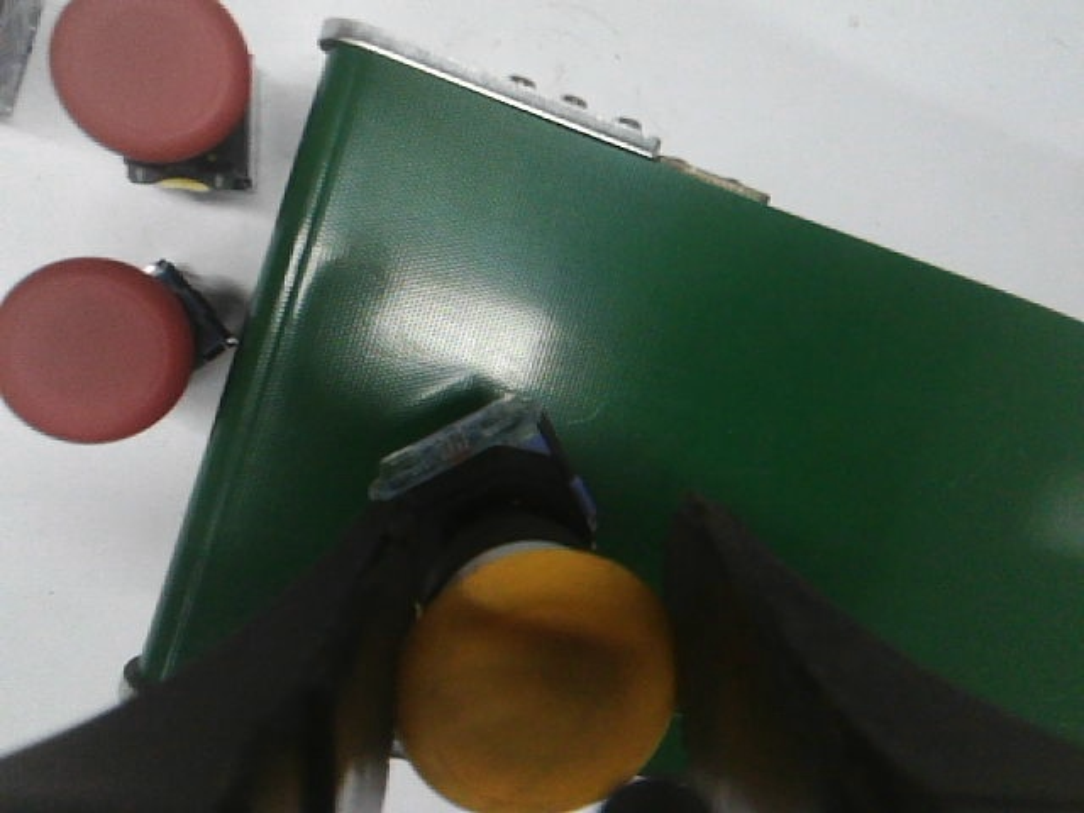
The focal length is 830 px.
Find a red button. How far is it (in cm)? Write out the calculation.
Location: (95, 337)
Edges: (96, 258), (96, 441)
Size in pixels = 441 - 258 = 183 px
Actual size: about 3.7 cm
Depth = focal length * actual size / size in pixels = 830 * 3.7 / 183 = 16.8 cm
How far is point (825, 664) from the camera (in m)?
0.078
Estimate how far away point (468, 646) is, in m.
0.109
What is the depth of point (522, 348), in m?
0.196
